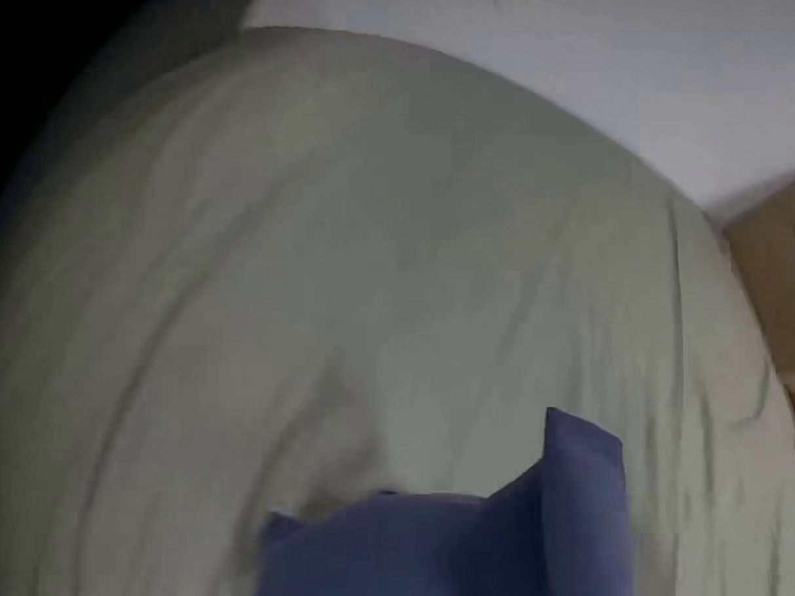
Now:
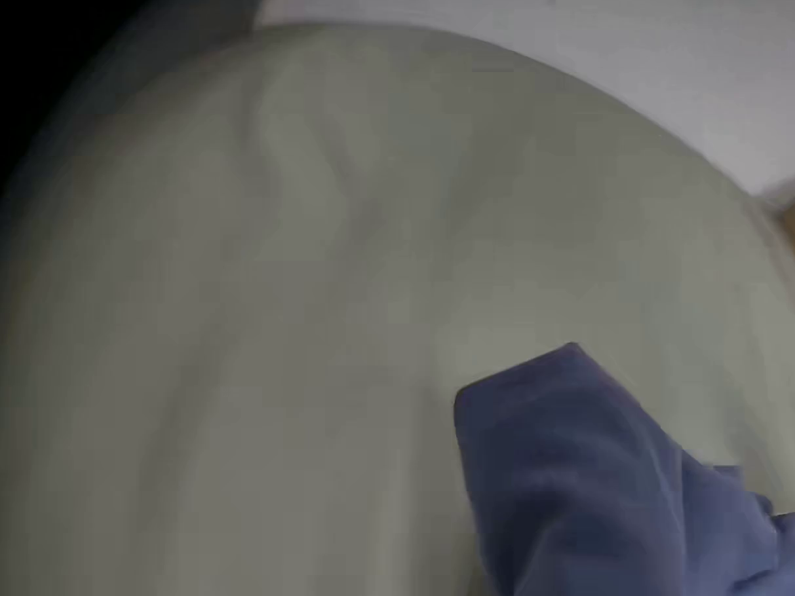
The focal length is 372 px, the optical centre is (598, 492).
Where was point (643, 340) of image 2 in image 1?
[303, 302]
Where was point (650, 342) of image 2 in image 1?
[310, 303]
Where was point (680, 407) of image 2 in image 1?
[306, 357]
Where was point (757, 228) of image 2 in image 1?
[648, 218]
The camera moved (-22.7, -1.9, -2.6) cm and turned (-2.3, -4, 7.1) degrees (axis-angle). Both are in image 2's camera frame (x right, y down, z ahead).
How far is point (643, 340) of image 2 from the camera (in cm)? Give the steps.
Match in image 1: (303, 302)
Lens distortion: too large to triangulate
Depth ≈ 21.1 cm
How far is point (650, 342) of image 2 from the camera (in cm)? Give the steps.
Match in image 1: (310, 303)
Lens distortion: too large to triangulate
Depth ≈ 21.4 cm
